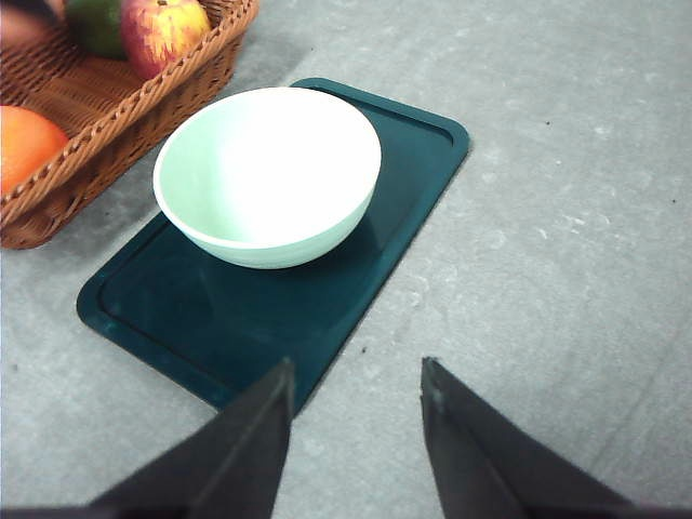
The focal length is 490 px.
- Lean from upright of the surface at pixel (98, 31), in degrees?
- 2°
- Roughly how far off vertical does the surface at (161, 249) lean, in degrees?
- 89°
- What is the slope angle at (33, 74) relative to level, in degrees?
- 85°
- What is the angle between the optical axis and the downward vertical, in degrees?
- 35°
